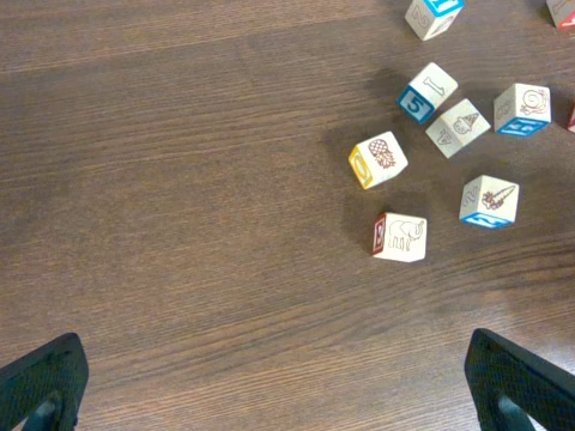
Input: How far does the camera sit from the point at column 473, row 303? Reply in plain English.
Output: The point at column 473, row 303 is at a depth of 31 cm.
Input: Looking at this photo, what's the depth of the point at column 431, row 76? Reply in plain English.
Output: The camera sees the point at column 431, row 76 at a depth of 31 cm.
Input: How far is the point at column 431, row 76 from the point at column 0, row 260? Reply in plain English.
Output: A string stretched from the point at column 431, row 76 to the point at column 0, row 260 would measure 36 cm.
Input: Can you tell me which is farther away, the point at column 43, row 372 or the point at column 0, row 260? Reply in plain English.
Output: Comparing the point at column 0, row 260 and the point at column 43, row 372, the more distant object is the point at column 0, row 260.
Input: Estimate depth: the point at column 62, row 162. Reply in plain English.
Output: The distance between the camera and the point at column 62, row 162 comes out to 31 cm.
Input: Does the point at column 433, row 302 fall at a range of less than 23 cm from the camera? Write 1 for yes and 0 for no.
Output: 0
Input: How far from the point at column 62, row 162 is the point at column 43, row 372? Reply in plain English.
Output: Taking depth into account, the point at column 43, row 372 and the point at column 62, row 162 are 28 cm apart.
